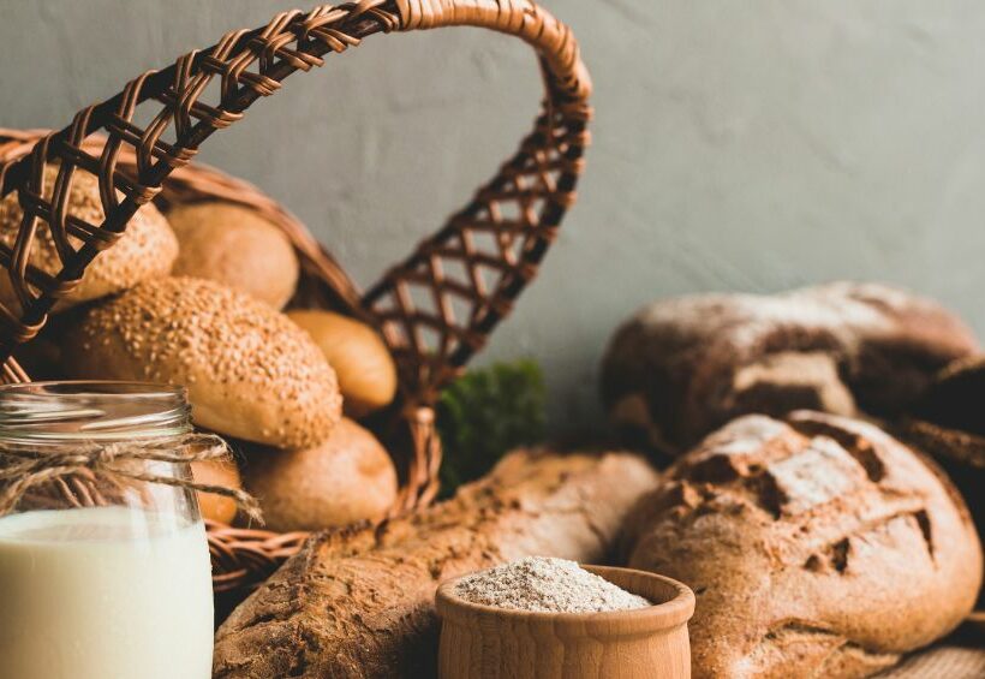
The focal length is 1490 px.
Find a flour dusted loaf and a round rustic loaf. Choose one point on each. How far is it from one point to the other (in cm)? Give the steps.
Flour dusted loaf: at (409, 563), depth ≈ 67.7 cm
Round rustic loaf: at (775, 358), depth ≈ 93.9 cm
Difference in the image plane ≈ 23.4 cm
Depth difference = 93.9 - 67.7 = 26.2 cm
Distance = √(difference in the image plane² + depth difference²) = √(23.4² + 26.2²) = 35.1 cm
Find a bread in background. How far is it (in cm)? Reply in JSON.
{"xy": [213, 359], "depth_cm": 68.5}
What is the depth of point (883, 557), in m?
0.712
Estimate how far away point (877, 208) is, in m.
1.157
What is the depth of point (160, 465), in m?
0.560
